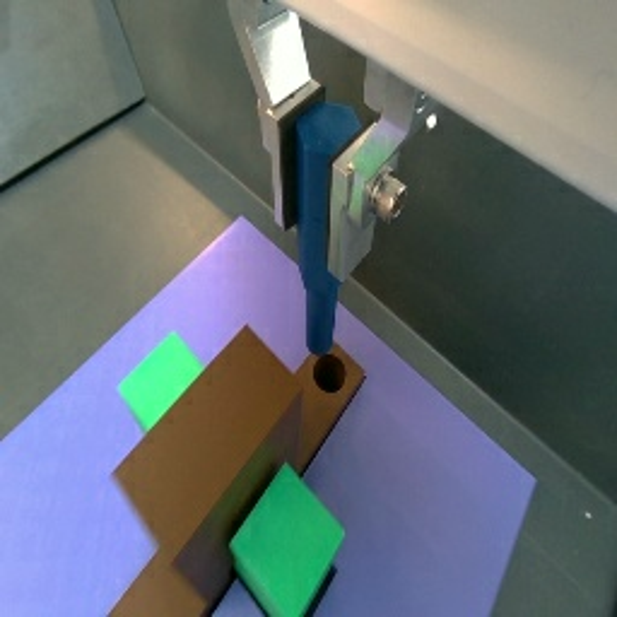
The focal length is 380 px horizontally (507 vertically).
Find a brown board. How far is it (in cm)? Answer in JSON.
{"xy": [230, 447], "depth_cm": 12.5}
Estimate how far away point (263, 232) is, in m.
0.36
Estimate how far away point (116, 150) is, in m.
0.40
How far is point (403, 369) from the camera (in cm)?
23.2
